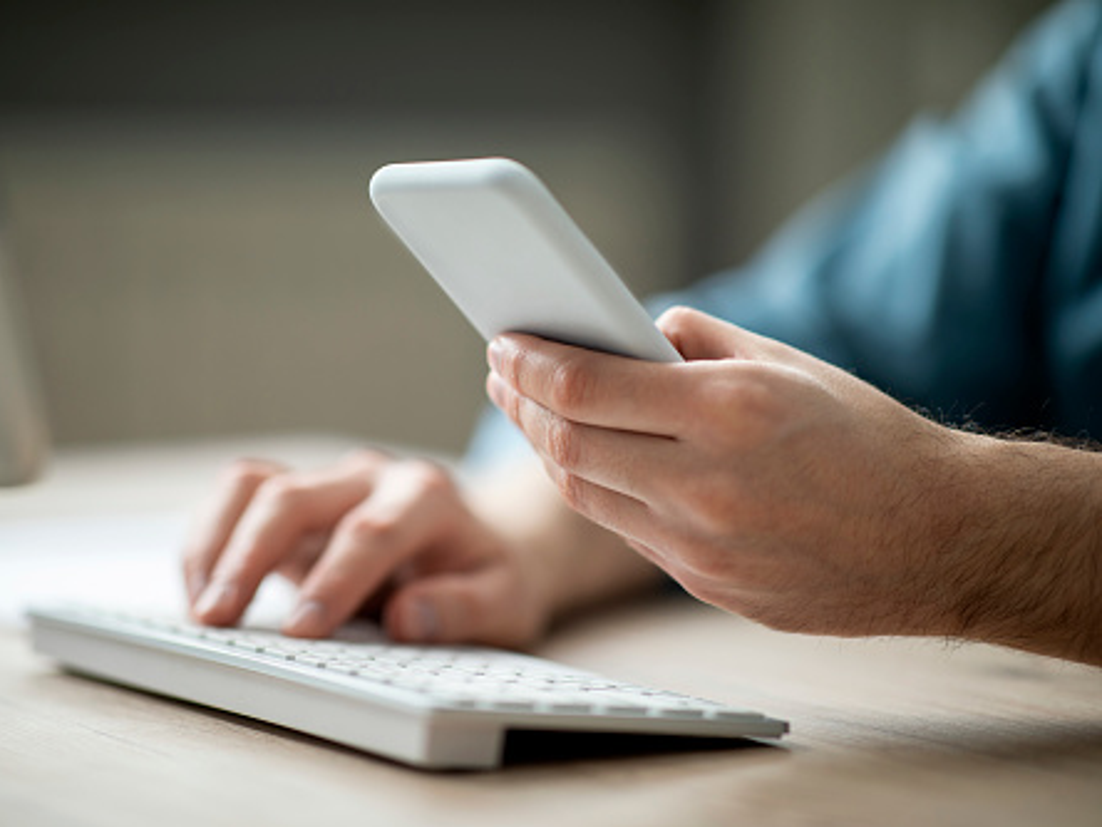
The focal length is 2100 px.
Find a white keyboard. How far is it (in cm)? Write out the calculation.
Location: (380, 684)
Opposite edges: (38, 646), (775, 736)
Size in the image = √((775 − 38)² + (736 − 646)²) = 742 px
Actual size ≈ 20.9 cm
Distance from the camera = focal length × actual size / size in the image = 2100 × 20.9 / 742 = 59.2 cm
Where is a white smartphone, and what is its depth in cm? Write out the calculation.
Location: (512, 257)
Opposite edges: (380, 170), (678, 361)
Size in the image = √((678 − 380)² + (361 − 170)²) = 354 px
Actual size ≈ 9.6 cm
Distance from the camera = focal length × actual size / size in the image = 2100 × 9.6 / 354 = 56.9 cm
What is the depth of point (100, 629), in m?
0.670
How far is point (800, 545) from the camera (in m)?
0.582
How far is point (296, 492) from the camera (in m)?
0.737
